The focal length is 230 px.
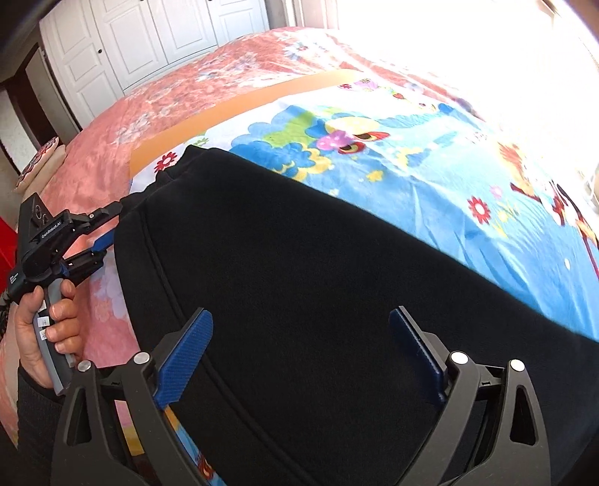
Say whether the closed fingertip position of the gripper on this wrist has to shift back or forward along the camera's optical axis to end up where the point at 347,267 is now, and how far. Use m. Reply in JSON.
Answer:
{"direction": "forward", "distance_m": 0.037}

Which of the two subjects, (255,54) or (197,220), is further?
(255,54)

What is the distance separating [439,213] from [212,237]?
211 mm

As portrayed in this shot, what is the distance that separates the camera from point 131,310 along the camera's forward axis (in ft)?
0.520

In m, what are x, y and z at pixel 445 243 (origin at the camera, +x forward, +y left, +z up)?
(0.174, -0.126, 0.004)

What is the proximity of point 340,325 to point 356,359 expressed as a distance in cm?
2.6

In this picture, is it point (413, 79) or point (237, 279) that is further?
point (413, 79)

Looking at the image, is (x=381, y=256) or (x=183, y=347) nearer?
(x=183, y=347)

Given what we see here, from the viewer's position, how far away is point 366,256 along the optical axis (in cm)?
16.8

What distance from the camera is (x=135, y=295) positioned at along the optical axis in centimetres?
16.5

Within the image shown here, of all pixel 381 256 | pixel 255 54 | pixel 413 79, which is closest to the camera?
pixel 381 256

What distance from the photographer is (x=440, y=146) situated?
0.859 ft

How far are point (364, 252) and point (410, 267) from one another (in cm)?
3.8

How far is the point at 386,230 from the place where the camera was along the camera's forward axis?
6.91 inches

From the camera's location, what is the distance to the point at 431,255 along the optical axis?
0.159 meters

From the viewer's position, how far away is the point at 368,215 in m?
0.186

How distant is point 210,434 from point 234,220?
176 millimetres

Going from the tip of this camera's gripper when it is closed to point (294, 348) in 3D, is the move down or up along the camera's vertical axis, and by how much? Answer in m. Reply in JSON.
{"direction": "down", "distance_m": 0.029}

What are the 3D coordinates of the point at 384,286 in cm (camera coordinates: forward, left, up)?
(15.3, -5.9, -2.7)

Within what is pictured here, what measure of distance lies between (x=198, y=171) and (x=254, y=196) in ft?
0.282

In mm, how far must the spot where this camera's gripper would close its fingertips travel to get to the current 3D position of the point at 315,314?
26

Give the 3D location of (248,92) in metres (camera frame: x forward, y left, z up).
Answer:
(0.443, 0.124, 0.366)

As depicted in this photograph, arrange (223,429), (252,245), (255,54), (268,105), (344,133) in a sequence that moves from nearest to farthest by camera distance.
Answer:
1. (223,429)
2. (252,245)
3. (344,133)
4. (268,105)
5. (255,54)

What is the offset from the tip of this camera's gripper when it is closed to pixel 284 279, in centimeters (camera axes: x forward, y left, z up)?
(4.1, 1.3, 1.3)

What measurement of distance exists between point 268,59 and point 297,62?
0.135m

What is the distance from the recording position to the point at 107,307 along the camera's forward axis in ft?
0.623

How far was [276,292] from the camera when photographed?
0.541 ft
